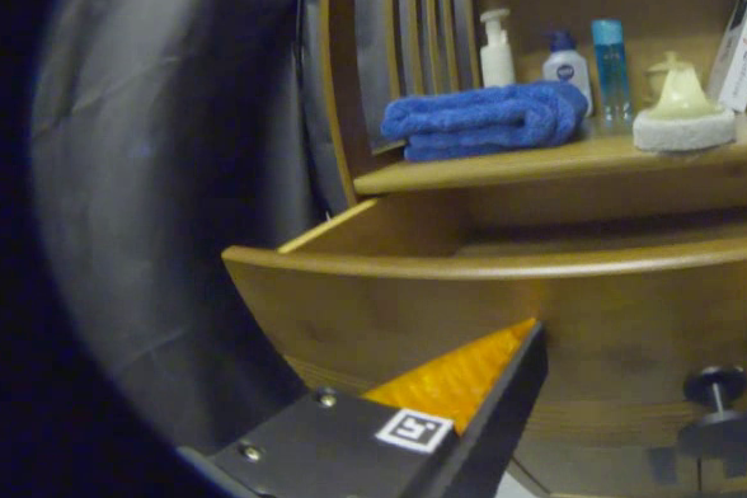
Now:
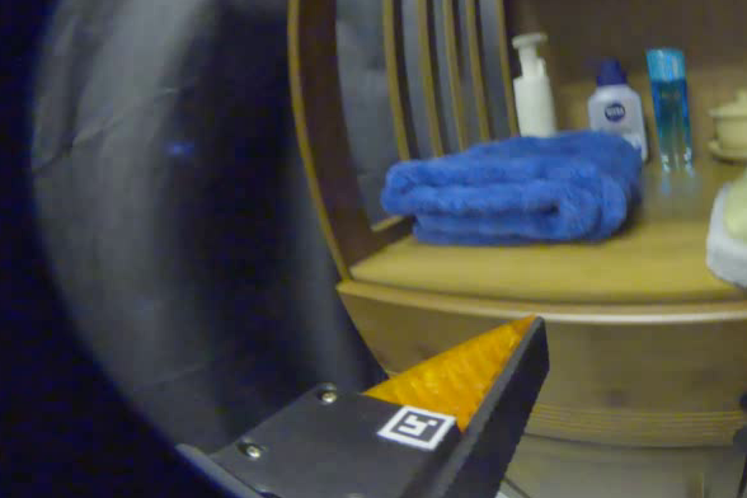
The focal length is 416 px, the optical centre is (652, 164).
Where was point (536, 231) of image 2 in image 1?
[507, 140]
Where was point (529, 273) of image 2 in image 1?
[504, 163]
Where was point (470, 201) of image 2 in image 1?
[456, 118]
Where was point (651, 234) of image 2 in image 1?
[594, 141]
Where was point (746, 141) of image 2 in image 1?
hidden
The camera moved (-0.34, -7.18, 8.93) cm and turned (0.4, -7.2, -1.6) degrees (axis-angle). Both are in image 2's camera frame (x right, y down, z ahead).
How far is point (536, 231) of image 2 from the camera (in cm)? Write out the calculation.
Same point in image 1: (507, 140)
Lens distortion: too large to triangulate
Depth ≈ 24.9 cm
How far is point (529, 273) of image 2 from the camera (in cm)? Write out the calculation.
Same point in image 1: (504, 163)
Lens distortion: too large to triangulate
Depth ≈ 21.9 cm
